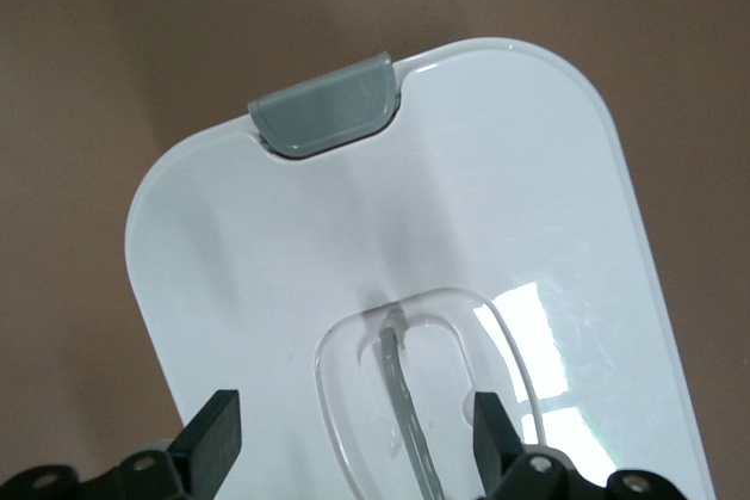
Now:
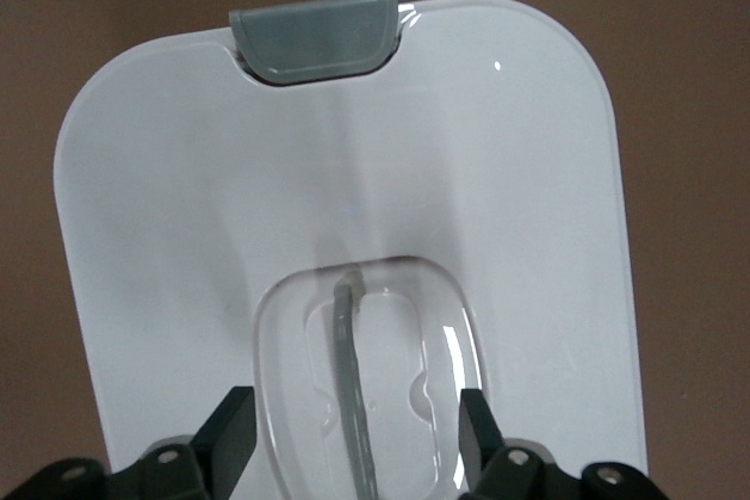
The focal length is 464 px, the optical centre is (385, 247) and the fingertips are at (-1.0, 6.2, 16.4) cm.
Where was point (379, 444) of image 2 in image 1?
[442, 459]
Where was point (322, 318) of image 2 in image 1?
[374, 354]
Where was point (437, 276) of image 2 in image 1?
[471, 301]
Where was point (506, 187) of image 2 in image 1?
[521, 212]
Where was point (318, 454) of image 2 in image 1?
[390, 473]
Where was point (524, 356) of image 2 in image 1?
[563, 361]
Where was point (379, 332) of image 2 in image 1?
[427, 358]
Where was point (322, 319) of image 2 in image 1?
[374, 355]
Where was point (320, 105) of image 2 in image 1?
[339, 169]
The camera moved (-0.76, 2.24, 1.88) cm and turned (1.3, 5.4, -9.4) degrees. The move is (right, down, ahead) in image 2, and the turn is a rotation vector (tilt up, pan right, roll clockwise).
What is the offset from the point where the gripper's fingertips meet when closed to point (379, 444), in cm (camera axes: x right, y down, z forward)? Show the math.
Same point in image 1: (442, 459)
Lens distortion: small
Without the rotation = (442, 459) rotated by (-1.3, -5.4, 9.4) degrees = (362, 474)
Shift in y = 474 - 444 = 30 px
Pixels from centre = 474 - 247 = 227 px
Depth = (focal length · move down - pixels from centre · move ahead) / shift = (464 · 2.24 - 227 · 1.88) / 30 = (1039.36 - 426.76) / 30 = 612.6 / 30 = 20.4 cm
Right of the camera = (x - centre x) · depth / focal length = (379 - 385) · 20.4 / 464 = -0.3 cm
Down from the camera = (y - centre y) · depth / focal length = (444 - 247) · 20.4 / 464 = 8.7 cm
From the fingertips = (right, down, depth) - fingertips = (-0.3, 8.7, 20.4) - (-1.0, 6.2, 16.4) = (0.7, 2.5, 4.0) cm
Is that point where the fingertips would close? no
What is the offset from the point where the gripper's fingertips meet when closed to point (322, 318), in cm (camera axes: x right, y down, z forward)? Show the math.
Same point in image 1: (374, 354)
Lens distortion: small
Without the rotation = (374, 354) rotated by (-1.3, -5.4, 9.4) degrees = (312, 359)
Shift in y = 359 - 318 = 41 px
Pixels from centre = 359 - 247 = 112 px
Depth = (focal length · move down - pixels from centre · move ahead) / shift = (464 · 2.24 - 112 · 1.88) / 41 = (1039.36 - 210.56) / 41 = 828.8 / 41 = 20.2 cm
Right of the camera = (x - centre x) · depth / focal length = (322 - 385) · 20.2 / 464 = -2.7 cm
Down from the camera = (y - centre y) · depth / focal length = (318 - 247) · 20.2 / 464 = 3.1 cm
From the fingertips = (right, down, depth) - fingertips = (-2.7, 3.1, 20.2) - (-1.0, 6.2, 16.4) = (-1.7, -3.1, 3.8) cm
Is that point where the fingertips would close? no
